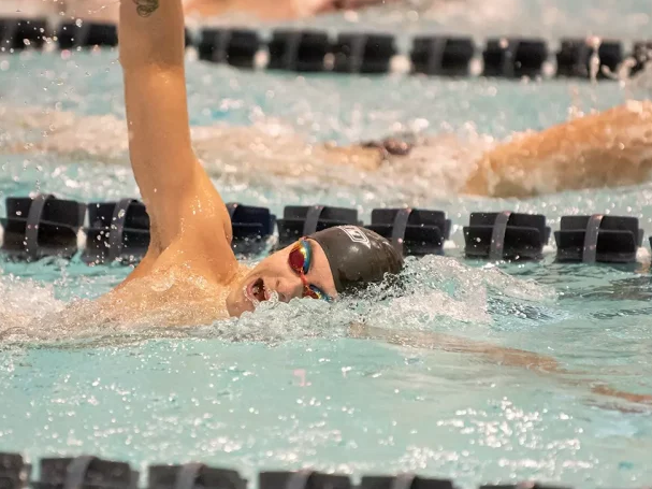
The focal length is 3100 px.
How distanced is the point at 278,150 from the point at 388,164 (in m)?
0.48

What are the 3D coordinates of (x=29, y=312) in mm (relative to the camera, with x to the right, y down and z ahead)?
(-715, 163, 7455)

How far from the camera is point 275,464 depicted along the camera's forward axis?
232 inches

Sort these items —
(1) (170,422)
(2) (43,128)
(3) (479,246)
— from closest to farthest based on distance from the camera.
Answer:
(1) (170,422) → (3) (479,246) → (2) (43,128)

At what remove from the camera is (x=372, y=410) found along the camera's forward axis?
6.31 meters

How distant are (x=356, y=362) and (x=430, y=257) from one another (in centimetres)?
107

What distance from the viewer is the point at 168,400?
6.40 metres

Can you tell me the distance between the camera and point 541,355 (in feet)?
22.5

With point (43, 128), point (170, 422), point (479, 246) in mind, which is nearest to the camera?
point (170, 422)

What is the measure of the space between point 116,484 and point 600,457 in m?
0.95

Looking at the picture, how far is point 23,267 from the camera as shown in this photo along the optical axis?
28.9ft

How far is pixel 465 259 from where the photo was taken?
8881 mm

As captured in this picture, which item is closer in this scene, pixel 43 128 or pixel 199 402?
pixel 199 402

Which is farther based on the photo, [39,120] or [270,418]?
[39,120]

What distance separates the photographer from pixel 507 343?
702 centimetres

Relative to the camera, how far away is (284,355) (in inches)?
267

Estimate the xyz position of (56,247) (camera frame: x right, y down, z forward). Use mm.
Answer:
(-789, 10, 9046)

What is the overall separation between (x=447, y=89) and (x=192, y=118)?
4.53 feet

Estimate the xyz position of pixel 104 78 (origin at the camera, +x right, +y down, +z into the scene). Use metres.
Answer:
(-0.89, -0.67, 12.49)

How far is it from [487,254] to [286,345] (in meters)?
2.14

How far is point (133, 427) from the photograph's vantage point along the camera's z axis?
20.3 ft

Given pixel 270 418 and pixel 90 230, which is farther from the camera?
pixel 90 230

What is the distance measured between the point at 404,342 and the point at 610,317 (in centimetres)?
90
